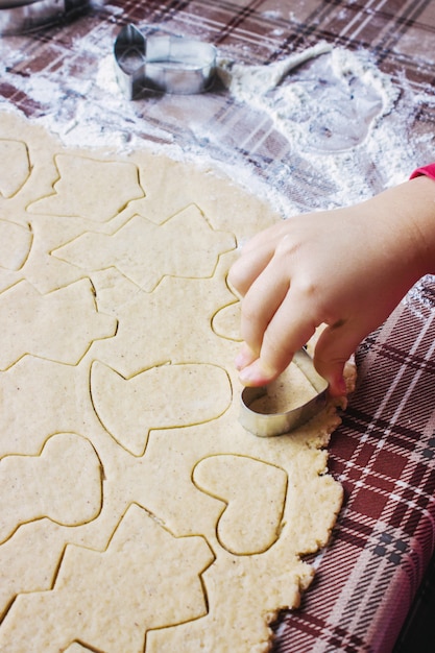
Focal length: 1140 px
(1) From where this photo was taken, how far away is the metal cookie cutter at pixel [163, 63]? No need to be exact.
Solution: 650 mm
(2) From where this photo was taken, how far away is the spot at [323, 274]? No need to be exact.
Solution: 474 mm
(3) From where this photo was taken, how far away is the spot at [183, 268]? No need to be exact.
Solution: 551 mm
(4) From where this photo was taken, how far away is the spot at [191, 172]? No need to be exact.
Solution: 592 mm
(5) From where this photo was taken, how far away is the spot at [48, 511]? No need to be exact.
Solution: 473 mm
(6) Please compute the straight-line distance between the spot at [48, 511] and the metal cookie cutter at pixel [163, 63]. No need to be exact.
Solution: 291 mm
(7) Distance from the spot at [183, 268] to the spot at [191, 172]? No need to be exact.
Solution: 66 mm
